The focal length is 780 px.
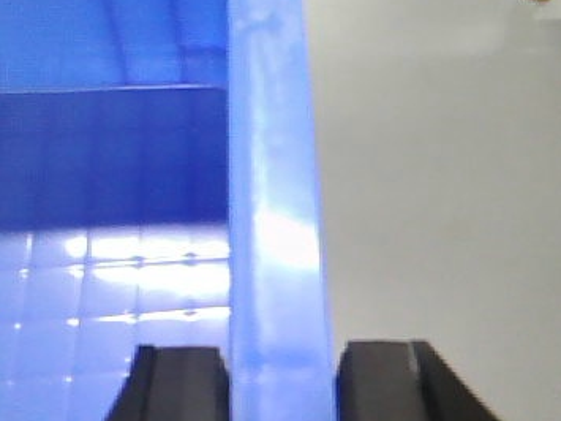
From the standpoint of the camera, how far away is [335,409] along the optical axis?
0.110 m

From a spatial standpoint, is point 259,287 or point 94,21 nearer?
point 259,287

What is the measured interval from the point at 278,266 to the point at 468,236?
129.6 centimetres

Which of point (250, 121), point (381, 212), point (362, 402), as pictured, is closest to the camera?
point (362, 402)

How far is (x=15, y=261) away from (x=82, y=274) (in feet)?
0.087

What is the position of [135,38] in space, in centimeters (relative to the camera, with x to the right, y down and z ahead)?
(-5.7, -6.7, 30.5)

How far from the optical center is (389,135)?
1.532 m

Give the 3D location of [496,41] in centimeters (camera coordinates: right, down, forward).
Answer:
(46.0, -35.9, 166.0)

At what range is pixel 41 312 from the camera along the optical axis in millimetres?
291

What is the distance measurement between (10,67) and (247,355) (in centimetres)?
24.0

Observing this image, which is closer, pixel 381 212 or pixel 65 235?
pixel 65 235

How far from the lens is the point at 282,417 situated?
112mm

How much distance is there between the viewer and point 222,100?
0.324 m

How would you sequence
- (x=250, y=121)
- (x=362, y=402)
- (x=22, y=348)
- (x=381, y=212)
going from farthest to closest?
(x=381, y=212) > (x=22, y=348) > (x=250, y=121) > (x=362, y=402)

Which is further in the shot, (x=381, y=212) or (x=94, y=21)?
(x=381, y=212)

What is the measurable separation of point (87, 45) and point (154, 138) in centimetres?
4.5

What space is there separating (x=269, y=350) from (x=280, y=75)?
75mm

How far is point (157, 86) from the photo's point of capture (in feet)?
1.084

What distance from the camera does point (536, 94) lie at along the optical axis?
156.7cm

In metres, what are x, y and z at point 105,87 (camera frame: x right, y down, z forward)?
(-0.075, -0.053, 0.333)

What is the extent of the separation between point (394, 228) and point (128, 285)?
3.820 feet

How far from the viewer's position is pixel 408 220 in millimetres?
1424

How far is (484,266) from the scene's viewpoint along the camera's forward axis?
4.467ft
